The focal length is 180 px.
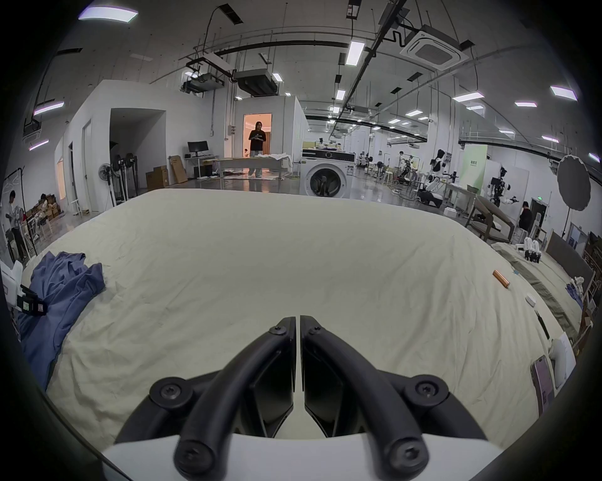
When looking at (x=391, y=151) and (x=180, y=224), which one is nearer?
(x=180, y=224)

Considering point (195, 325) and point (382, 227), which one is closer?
point (195, 325)

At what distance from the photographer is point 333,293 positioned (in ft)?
0.940

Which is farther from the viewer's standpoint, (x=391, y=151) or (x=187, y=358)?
(x=391, y=151)

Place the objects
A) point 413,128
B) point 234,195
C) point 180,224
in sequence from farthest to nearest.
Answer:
point 413,128 > point 234,195 > point 180,224

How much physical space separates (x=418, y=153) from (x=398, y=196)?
4209 mm

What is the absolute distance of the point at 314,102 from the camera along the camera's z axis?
22.337ft

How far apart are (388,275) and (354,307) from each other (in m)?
0.127

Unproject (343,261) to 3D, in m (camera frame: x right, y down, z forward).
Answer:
(0.090, 0.043, 0.373)

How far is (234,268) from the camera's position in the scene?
0.328 metres

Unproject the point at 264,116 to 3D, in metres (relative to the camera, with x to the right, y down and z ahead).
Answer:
(-1.439, -4.913, 5.799)

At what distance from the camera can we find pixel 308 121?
22.354 ft

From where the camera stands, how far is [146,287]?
243 millimetres

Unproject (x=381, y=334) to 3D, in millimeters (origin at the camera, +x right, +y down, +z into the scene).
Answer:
(112, 132, 211)

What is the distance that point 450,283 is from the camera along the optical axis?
0.303 m

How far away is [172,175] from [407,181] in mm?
8894

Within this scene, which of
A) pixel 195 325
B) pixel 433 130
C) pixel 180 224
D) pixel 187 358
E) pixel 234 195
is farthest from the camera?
pixel 433 130

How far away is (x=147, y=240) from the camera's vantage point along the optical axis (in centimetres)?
38.2

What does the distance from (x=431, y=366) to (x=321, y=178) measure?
206.1 centimetres

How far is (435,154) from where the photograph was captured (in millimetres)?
4938

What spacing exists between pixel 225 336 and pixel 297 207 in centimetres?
56.6

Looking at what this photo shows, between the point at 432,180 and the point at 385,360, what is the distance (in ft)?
17.245

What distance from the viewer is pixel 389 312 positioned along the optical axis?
24.6 cm
